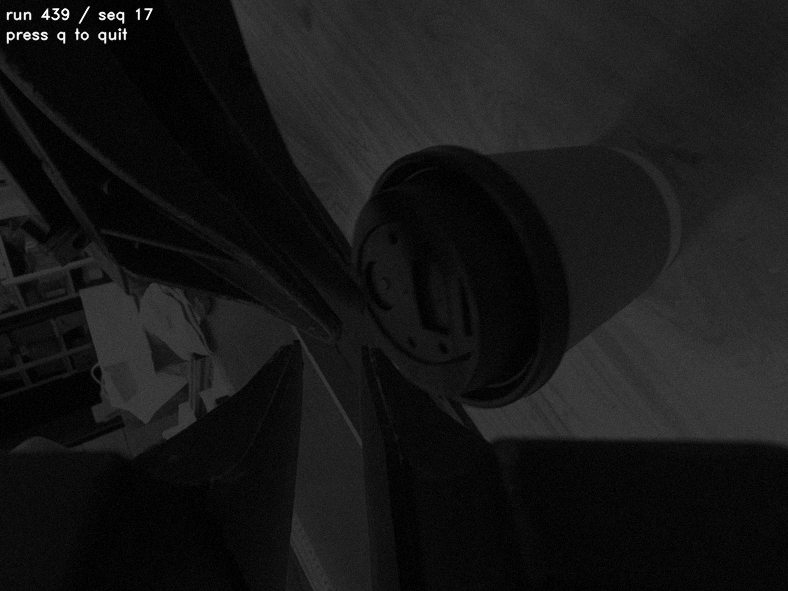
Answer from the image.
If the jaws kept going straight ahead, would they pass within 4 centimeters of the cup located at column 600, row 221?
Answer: no
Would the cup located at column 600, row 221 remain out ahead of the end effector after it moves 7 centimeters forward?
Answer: no
